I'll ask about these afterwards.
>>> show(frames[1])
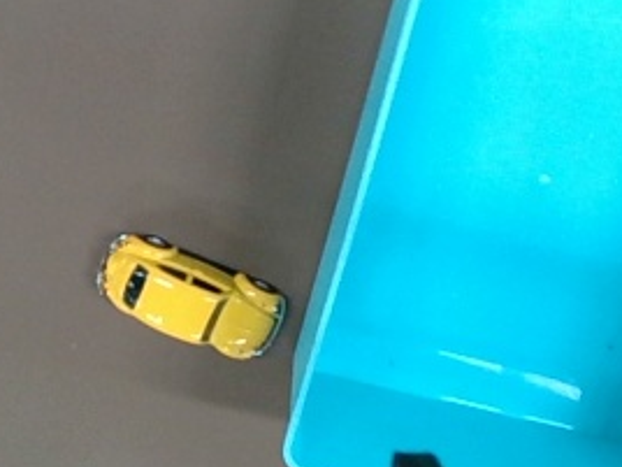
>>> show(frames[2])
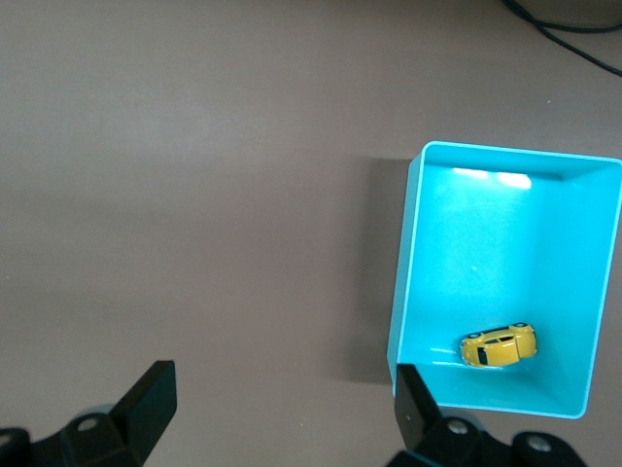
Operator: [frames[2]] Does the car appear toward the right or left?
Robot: right
